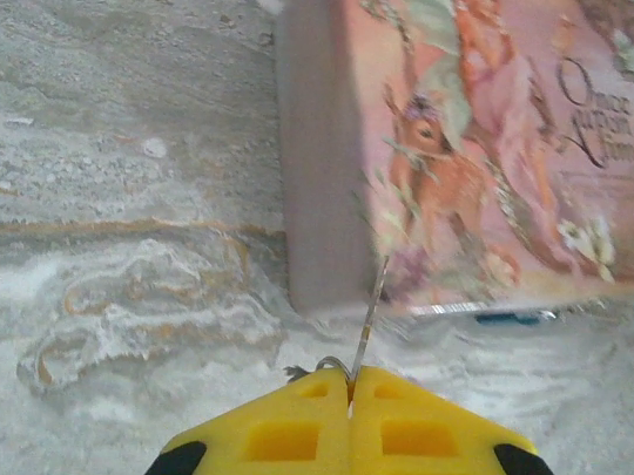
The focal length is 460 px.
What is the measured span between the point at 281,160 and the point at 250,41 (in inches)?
2.75

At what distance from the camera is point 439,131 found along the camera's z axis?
18.0 centimetres

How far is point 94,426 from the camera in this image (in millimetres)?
187

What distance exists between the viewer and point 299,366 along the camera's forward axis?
0.225 meters

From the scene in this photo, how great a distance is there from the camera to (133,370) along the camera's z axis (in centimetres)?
19.6

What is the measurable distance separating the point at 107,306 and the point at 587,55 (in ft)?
0.878

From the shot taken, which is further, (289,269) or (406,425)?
(289,269)

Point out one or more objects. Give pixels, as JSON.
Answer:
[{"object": "key", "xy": [370, 317]}]

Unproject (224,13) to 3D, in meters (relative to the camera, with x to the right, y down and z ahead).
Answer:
(-0.050, -0.122, 0.249)

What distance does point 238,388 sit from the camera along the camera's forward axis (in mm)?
212

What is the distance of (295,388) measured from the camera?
3.21 inches

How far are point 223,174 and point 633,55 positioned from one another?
0.803 ft

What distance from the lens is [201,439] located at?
0.220ft

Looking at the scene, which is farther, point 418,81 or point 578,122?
point 578,122

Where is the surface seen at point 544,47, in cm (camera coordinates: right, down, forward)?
(11.4, -9.5, 22.1)

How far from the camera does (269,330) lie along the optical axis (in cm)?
22.3

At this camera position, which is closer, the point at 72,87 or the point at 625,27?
the point at 72,87
